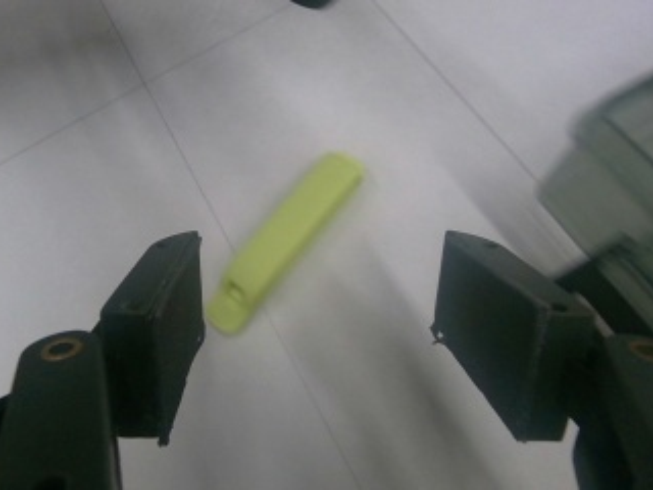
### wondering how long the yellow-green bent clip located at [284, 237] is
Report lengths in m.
around 0.066m

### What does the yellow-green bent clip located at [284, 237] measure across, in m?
around 0.014m

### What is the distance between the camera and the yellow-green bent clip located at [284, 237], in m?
around 0.132m

